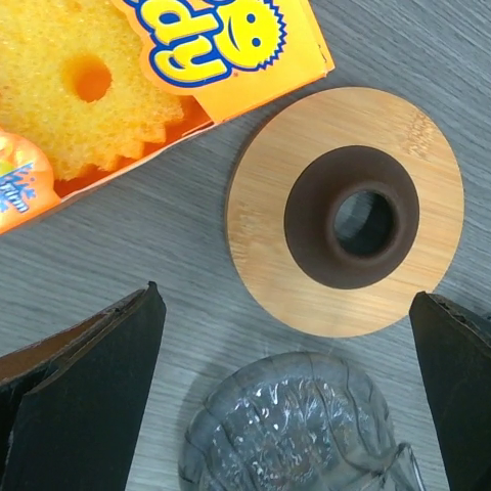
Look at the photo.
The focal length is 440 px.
the Scrub Daddy box seen at x=38, y=92 distance from fingertips (cm) ... 10.5
